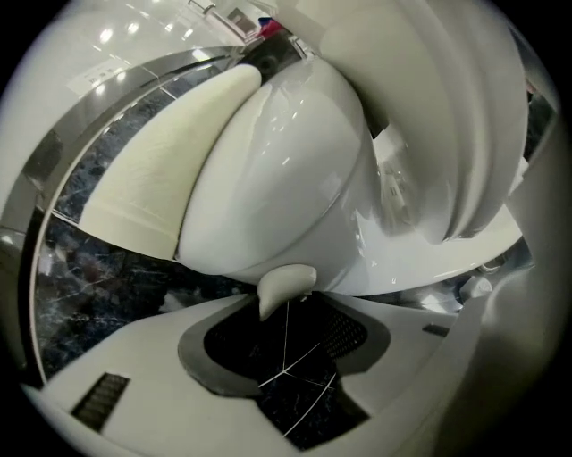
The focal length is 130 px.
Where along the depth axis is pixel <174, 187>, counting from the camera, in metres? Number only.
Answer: 0.084
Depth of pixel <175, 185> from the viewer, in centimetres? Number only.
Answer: 8.4
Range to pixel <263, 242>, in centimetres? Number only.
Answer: 8.6
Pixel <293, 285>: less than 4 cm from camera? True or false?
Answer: False
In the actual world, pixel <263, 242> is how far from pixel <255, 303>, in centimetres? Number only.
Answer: 4.2
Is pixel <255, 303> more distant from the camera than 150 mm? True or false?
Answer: False
